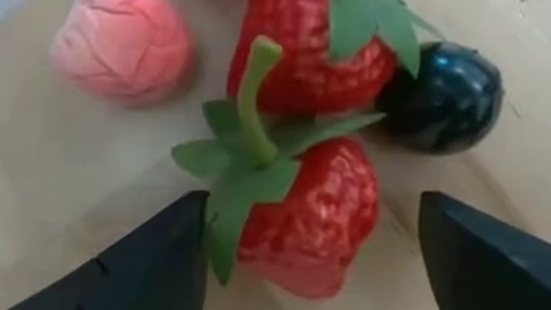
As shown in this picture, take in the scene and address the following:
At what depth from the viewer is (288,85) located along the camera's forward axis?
0.307ft

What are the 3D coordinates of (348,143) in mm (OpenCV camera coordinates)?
(14, -2, 96)

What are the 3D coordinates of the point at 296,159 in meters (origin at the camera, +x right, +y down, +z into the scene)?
(0.004, 0.001, 0.093)

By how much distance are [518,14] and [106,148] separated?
100 millimetres

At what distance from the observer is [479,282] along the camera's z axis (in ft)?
0.274

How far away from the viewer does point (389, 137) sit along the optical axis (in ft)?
0.381

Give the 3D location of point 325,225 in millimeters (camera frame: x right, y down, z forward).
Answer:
(9, 12, 89)

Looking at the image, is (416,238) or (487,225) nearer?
(487,225)

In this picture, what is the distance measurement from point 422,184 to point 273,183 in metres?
0.042

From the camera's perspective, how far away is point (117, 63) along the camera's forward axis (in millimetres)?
92

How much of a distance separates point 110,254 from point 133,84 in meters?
0.033

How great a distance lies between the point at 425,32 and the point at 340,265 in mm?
58

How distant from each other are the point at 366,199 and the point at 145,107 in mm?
52

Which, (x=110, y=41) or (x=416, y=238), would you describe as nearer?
(x=110, y=41)

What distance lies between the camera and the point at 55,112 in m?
0.112

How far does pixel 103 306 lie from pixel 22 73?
0.231 feet

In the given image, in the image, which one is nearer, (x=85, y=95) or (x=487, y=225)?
(x=487, y=225)

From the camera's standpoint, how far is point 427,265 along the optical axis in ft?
0.339

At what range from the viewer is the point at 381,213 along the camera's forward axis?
116 millimetres

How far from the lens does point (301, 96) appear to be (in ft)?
0.310

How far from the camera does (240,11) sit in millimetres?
114
